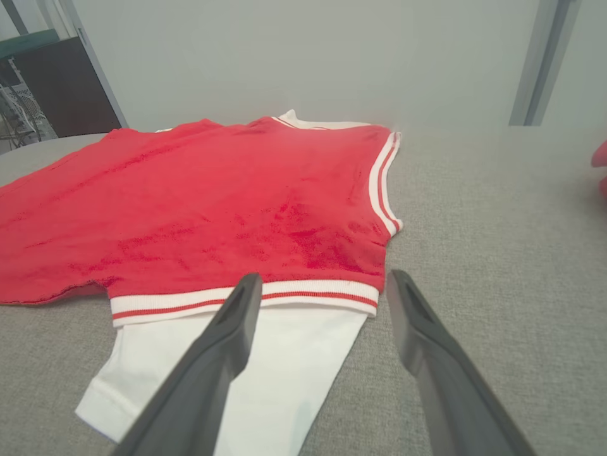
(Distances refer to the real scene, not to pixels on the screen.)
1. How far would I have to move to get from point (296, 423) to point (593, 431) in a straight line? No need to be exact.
Best guess: 12 centimeters.
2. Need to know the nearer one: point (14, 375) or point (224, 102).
Point (14, 375) is the nearer one.
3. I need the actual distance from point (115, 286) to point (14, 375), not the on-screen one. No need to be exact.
It comes to 7 centimeters.
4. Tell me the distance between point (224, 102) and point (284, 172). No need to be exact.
Estimated: 52 centimeters.
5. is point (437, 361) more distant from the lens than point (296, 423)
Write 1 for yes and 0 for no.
0
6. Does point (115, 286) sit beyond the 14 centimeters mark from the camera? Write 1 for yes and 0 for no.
1
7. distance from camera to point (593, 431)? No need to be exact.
About 12 centimeters from the camera.
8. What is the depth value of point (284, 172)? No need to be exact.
About 30 centimeters.
